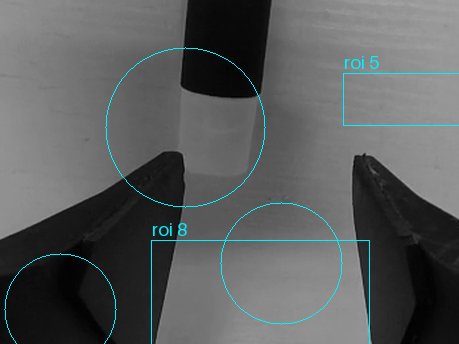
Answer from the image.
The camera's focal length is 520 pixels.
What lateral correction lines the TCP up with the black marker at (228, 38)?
1.3 cm left

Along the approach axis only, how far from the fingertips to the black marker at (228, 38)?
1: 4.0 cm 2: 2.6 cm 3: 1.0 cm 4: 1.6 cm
1

